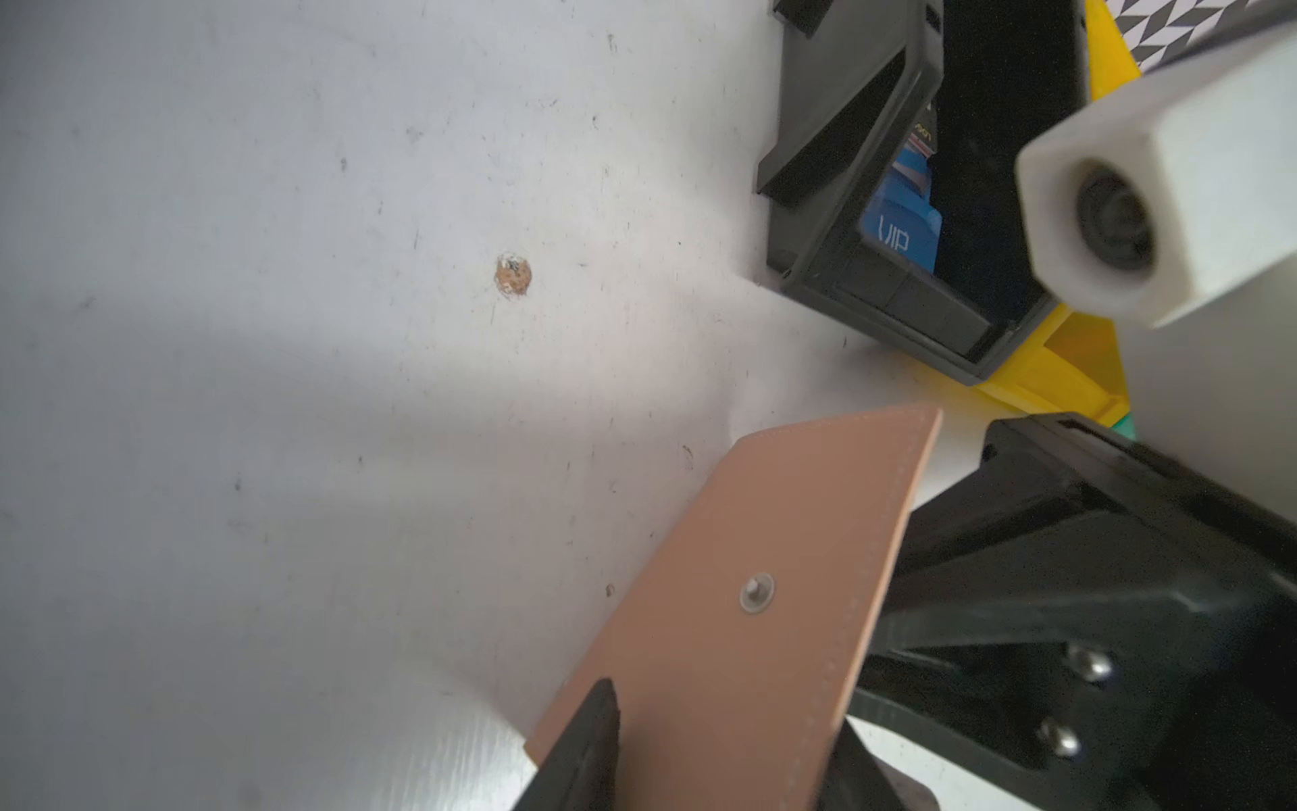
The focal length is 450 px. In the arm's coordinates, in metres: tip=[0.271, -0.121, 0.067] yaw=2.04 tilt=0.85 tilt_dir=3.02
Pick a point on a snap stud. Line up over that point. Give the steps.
Snap stud: at (757, 597)
Spot straight below the gripper: (683, 688)
Offset right in the picture ≈ 0.013 m
Offset up in the picture ≈ 0.017 m
Picture right, in the arm's axes = (cos(yaw), sin(yaw)) = (cos(2.04), sin(2.04)) = (-0.452, 0.892)
Picture up, in the arm's axes = (-sin(yaw), cos(yaw)) = (-0.892, -0.452)
Move = offset right × picture right + offset up × picture up = 0.013 × (-0.452, 0.892) + 0.017 × (-0.892, -0.452) = (-0.021, 0.004) m
Goal = tip + move = (0.271, -0.121) + (-0.021, 0.004) = (0.250, -0.117) m
Length of the move = √((-0.021)² + 0.004²) = 0.021 m
Lined up before the move (within 0.02 m)? 0.021 ≥ 0.02, so no
